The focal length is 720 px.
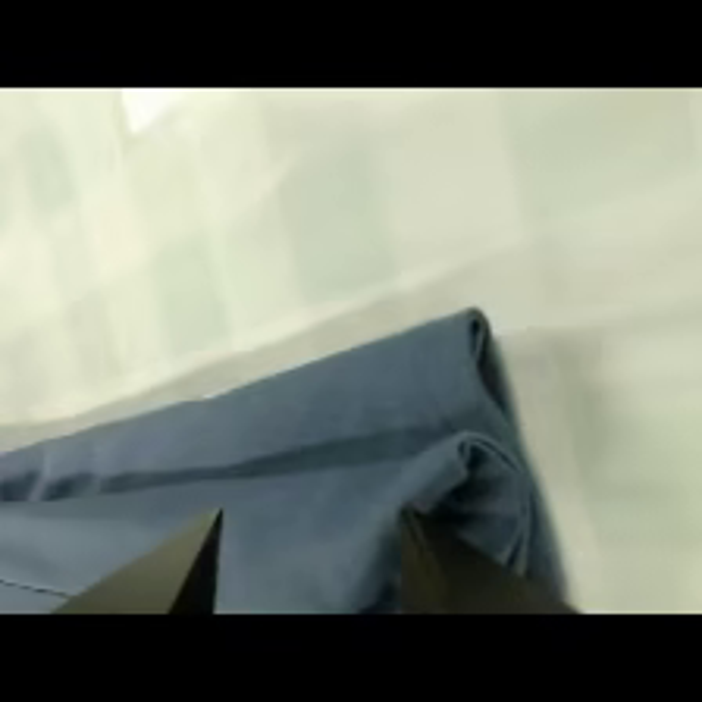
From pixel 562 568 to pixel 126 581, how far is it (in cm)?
11.4

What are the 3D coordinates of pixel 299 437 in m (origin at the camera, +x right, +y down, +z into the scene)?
(-0.002, 0.015, 0.235)

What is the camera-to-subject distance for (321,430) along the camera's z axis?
0.751ft

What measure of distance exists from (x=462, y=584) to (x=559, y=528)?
0.175 feet

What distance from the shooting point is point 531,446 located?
191 millimetres

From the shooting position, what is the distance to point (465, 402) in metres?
0.19

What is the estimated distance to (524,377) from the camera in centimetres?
18.9

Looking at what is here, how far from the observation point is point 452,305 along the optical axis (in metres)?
0.20

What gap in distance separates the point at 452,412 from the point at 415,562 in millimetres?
43

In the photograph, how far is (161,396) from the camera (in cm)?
31.2

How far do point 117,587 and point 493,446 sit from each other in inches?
4.03

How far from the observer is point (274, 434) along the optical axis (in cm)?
24.2

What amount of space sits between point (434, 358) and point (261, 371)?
0.08 m

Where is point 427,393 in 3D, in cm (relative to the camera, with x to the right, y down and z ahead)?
(3.4, 0.1, 20.1)

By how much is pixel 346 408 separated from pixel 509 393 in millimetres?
51

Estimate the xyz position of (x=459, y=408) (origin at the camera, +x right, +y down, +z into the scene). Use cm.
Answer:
(4.2, 0.5, 19.5)

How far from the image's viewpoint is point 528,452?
191mm

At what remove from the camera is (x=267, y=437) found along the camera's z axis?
9.62 inches
